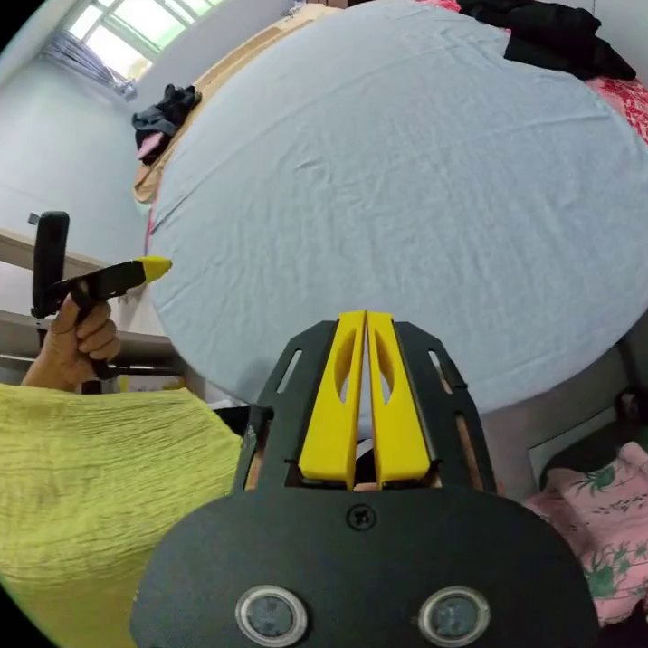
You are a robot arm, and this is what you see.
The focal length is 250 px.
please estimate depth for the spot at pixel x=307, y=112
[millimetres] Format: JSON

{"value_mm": 219}

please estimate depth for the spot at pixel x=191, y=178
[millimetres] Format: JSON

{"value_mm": 305}

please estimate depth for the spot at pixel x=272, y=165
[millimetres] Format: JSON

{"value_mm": 224}

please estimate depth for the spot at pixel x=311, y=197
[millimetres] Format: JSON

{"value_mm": 193}

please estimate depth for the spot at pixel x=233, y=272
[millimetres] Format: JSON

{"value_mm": 224}

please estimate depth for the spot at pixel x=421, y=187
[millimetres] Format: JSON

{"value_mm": 151}

